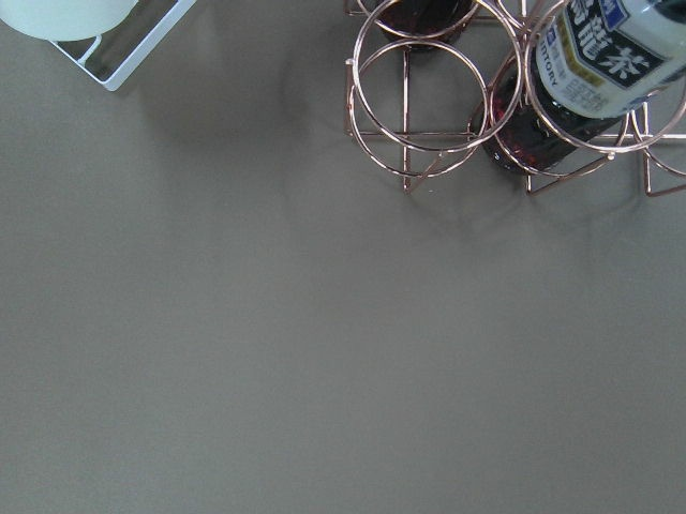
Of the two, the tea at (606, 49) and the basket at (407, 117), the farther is the basket.
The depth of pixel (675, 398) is 35.6 centimetres.
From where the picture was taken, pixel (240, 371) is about 35.5 centimetres away.
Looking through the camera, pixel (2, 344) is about 35.5 centimetres away.
